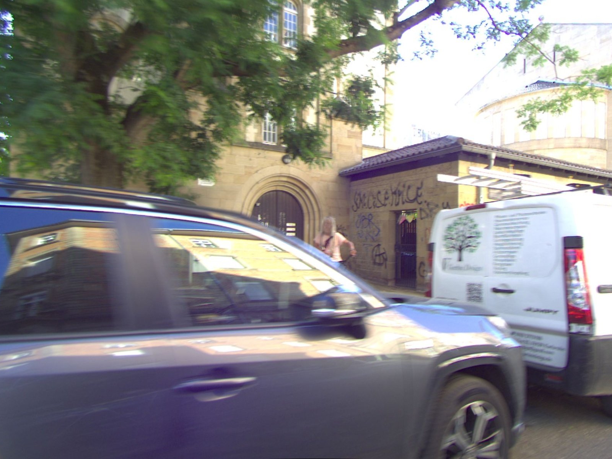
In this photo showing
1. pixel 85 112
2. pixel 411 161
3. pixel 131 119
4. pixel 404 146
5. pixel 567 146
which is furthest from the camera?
pixel 567 146

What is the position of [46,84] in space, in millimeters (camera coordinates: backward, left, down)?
(-3017, 2028, -1088)

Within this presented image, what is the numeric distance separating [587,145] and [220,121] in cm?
2605

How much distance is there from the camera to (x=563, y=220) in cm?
301

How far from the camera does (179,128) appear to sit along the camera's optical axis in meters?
5.09

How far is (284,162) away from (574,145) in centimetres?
2084

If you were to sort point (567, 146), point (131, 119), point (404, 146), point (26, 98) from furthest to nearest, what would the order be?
1. point (567, 146)
2. point (404, 146)
3. point (131, 119)
4. point (26, 98)

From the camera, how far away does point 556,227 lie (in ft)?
9.95

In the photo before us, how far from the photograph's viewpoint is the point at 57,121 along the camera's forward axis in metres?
3.94

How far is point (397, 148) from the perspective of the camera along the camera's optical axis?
423 inches

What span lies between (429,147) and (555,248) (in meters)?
6.28

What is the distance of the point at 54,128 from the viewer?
3.76m

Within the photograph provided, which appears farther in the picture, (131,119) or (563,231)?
(131,119)

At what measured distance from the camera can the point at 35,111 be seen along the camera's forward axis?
3.10 meters

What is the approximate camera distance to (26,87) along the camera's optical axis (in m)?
2.98

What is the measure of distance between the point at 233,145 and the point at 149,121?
3.99 metres

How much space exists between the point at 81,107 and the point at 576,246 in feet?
17.6

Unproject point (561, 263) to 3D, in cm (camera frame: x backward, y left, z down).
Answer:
(-300, -209, 26)

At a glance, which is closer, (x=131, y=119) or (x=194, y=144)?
(x=194, y=144)

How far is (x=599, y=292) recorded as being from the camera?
9.66 feet

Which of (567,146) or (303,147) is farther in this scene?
(567,146)

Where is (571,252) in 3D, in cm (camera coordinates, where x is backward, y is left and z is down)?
(-272, -196, 16)

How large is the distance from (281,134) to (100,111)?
3.02 m
